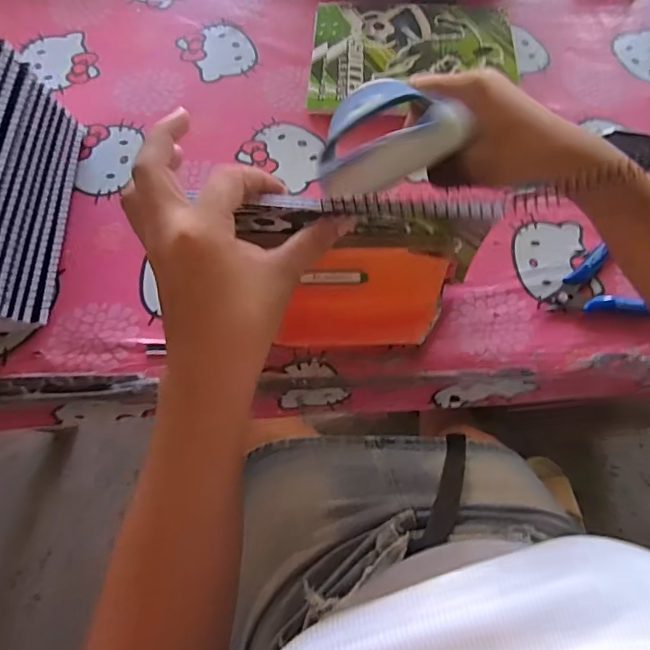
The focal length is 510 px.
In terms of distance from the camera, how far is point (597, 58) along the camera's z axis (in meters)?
0.486

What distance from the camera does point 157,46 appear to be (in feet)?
1.729

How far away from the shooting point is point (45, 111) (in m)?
0.434

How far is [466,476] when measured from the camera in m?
0.589

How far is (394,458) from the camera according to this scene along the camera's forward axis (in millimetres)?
624

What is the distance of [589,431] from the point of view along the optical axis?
1167 mm

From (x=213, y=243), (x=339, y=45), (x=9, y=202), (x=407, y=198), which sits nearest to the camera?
(x=213, y=243)

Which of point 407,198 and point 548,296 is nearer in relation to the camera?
point 407,198

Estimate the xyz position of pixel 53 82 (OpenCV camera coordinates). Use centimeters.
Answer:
(-27.3, -25.0, 52.1)

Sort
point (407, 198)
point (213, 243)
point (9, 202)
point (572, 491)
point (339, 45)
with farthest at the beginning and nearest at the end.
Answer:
1. point (572, 491)
2. point (339, 45)
3. point (9, 202)
4. point (407, 198)
5. point (213, 243)

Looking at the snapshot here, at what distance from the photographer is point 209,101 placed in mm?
502

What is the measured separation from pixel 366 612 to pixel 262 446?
377 millimetres

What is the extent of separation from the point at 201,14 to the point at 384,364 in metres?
0.444

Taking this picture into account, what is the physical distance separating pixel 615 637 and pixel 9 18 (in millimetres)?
725

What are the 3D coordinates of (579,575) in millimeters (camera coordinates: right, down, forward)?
(111, 105, 227)

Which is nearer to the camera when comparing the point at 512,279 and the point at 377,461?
the point at 512,279

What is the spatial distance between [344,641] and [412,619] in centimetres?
3.0

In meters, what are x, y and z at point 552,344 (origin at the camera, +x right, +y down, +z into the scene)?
(0.187, 0.014, 0.401)

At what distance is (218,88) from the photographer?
0.508 m

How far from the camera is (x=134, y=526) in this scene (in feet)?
1.015

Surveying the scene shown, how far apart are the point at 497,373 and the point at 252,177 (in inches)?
9.64

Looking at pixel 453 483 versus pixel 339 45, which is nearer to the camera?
pixel 339 45

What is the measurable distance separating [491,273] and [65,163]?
0.390 m
